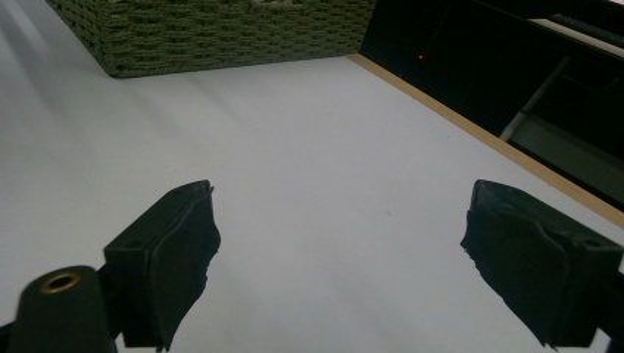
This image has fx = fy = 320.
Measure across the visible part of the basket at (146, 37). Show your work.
Real size ≈ 37.3 cm
Edges: (80, 38), (361, 38)
Apparent size = 361 - 80 = 281 px
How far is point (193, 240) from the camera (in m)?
0.078
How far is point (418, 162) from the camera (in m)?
0.334
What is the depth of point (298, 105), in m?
0.359
